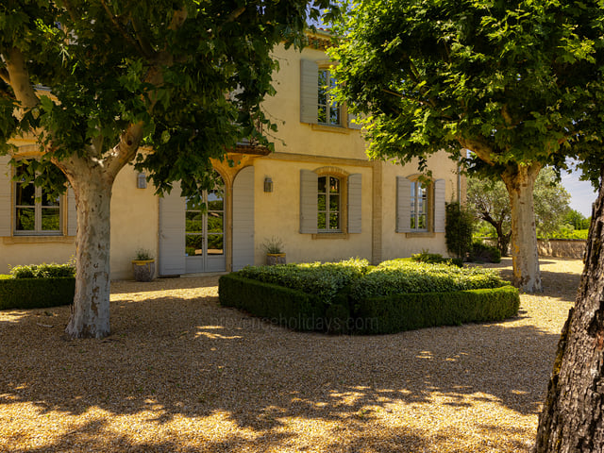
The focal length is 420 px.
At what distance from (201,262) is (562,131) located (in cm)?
847

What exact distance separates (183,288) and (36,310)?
2.87m

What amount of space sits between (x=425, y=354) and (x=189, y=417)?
8.94ft

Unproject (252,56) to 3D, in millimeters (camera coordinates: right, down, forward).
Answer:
(-578, -1985, 4935)

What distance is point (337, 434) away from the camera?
2.78 m

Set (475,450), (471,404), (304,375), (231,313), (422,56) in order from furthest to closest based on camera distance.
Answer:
(422,56) → (231,313) → (304,375) → (471,404) → (475,450)

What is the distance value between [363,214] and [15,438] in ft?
37.0

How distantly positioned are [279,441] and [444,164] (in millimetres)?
13753

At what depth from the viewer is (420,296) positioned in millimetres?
5894

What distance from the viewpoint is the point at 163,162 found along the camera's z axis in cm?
557

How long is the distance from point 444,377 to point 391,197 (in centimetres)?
999

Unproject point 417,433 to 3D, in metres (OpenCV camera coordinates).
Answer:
(0.76, 1.37, 2.82)

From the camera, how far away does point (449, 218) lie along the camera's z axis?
48.8 feet

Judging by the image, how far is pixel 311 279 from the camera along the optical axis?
5981 mm

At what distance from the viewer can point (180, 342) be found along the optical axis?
5.03 metres

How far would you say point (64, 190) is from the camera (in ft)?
19.9

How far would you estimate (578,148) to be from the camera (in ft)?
28.7

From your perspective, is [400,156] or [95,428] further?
[400,156]

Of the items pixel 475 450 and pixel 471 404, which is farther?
pixel 471 404

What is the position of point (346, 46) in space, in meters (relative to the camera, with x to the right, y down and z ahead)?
(0.98, -3.93, 9.30)

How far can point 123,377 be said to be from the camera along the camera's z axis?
12.4ft

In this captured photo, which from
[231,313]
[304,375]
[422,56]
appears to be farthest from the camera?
[422,56]

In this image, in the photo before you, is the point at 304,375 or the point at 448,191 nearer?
the point at 304,375
